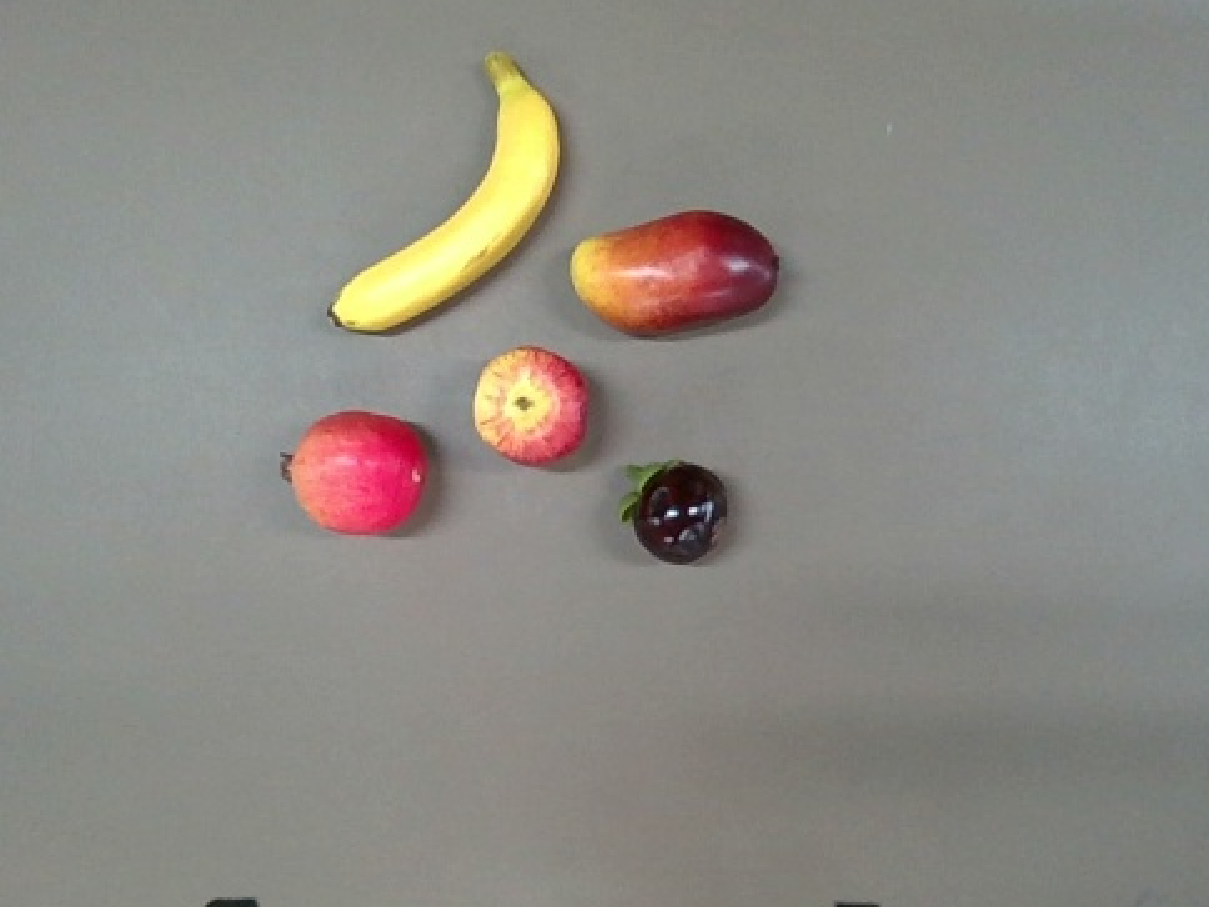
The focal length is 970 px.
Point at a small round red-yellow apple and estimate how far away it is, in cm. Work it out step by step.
Pixel: (530, 403)
Opposite edges: (526, 462), (536, 348)
Apparent size = sqrt((536 - 526)^2 + (462 - 348)^2) = 114 px
Physical size: about 6.7 cm
Distance from the camera = focal length * physical size / apparent size = 970 * 6.7 / 114 = 57.0 cm
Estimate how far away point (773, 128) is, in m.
0.59
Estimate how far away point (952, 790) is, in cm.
64.2
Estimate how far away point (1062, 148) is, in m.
0.59
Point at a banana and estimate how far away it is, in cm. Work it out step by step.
Pixel: (435, 266)
Opposite edges: (393, 327), (539, 94)
Apparent size = sqrt((539 - 393)^2 + (327 - 94)^2) = 275 px
Physical size: about 16.4 cm
Distance from the camera = focal length * physical size / apparent size = 970 * 16.4 / 275 = 57.8 cm
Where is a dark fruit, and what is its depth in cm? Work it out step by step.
Pixel: (675, 508)
Opposite edges: (624, 502), (725, 521)
Apparent size = sqrt((725 - 624)^2 + (521 - 502)^2) = 103 px
Physical size: about 6.3 cm
Distance from the camera = focal length * physical size / apparent size = 970 * 6.3 / 103 = 59.3 cm
